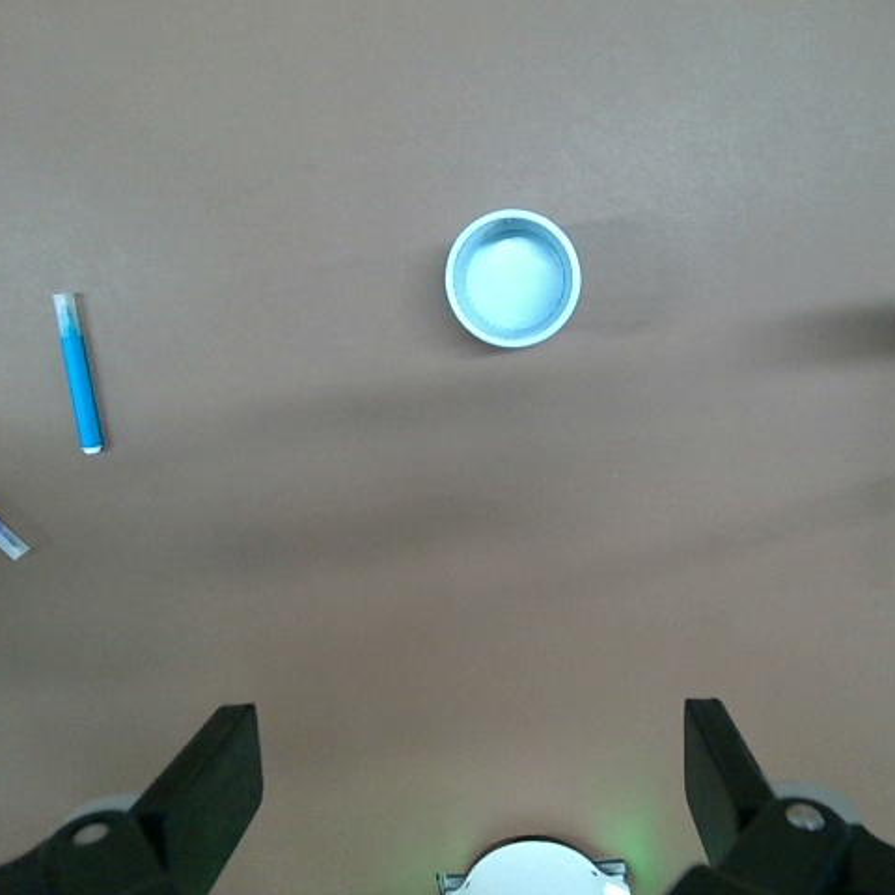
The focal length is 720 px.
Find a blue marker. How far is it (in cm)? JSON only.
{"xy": [66, 302], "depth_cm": 57.8}
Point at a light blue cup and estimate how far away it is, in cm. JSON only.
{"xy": [513, 278], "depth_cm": 55.2}
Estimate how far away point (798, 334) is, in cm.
58.0
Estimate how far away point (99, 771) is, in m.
0.690
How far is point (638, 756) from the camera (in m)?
0.678
